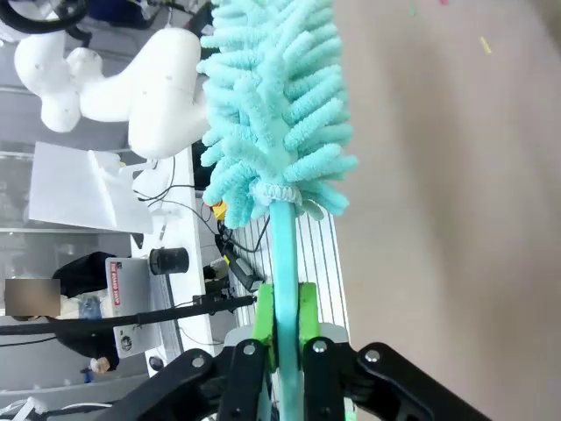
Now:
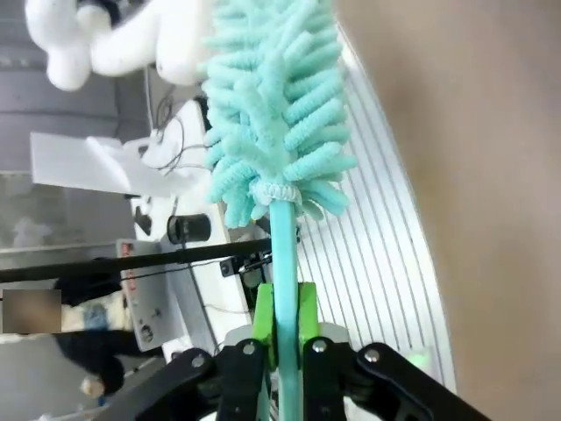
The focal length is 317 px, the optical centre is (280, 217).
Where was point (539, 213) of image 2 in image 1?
[457, 355]
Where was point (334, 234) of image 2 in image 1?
hidden
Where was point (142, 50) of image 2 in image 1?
[123, 109]
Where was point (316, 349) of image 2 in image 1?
on the gripper
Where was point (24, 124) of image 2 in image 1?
hidden
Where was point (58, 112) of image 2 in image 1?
hidden
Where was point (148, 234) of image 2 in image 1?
[140, 248]
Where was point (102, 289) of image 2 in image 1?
[96, 285]
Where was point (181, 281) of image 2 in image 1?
[161, 302]
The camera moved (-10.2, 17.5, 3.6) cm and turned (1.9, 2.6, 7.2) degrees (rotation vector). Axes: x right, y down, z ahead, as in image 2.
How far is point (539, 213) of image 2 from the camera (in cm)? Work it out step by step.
Match in image 1: (457, 355)
Lens distortion: too large to triangulate
Estimated depth: about 32.7 cm
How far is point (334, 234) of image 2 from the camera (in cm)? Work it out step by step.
Match in image 1: hidden, so can't triangulate
Estimated depth: about 68.3 cm
